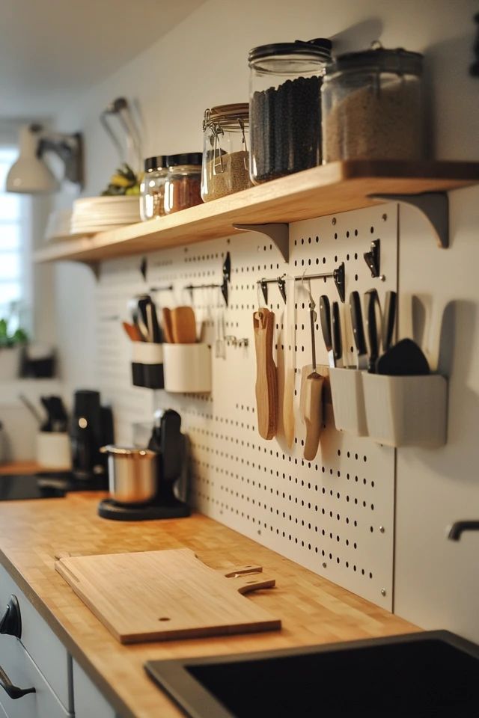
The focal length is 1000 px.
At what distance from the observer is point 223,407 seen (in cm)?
263

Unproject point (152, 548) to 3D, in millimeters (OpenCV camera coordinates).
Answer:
(-206, 448, 2363)

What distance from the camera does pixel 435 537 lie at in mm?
1675

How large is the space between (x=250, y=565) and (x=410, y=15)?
1167mm

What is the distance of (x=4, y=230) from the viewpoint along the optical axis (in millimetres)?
4457

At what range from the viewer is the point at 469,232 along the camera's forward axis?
156 cm

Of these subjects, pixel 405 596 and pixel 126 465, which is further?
pixel 126 465

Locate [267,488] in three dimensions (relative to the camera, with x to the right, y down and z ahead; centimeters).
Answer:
(7, 31, 237)

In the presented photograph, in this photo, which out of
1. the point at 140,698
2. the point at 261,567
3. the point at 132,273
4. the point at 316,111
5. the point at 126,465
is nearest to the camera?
the point at 140,698

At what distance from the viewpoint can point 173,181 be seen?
2354 mm

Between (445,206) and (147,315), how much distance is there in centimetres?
153

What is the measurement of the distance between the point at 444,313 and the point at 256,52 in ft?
1.97

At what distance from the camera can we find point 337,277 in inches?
76.9

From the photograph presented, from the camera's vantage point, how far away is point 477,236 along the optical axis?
1.54 meters

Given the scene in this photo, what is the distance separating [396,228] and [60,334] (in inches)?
111

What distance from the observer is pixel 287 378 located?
220 cm

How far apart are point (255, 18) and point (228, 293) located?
0.67m

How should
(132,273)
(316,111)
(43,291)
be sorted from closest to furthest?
(316,111) → (132,273) → (43,291)

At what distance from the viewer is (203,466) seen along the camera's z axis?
9.17 ft

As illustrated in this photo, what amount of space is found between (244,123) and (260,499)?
897mm

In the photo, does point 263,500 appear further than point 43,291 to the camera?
No

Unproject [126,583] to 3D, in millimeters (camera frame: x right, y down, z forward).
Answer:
(-223, 443, 1977)
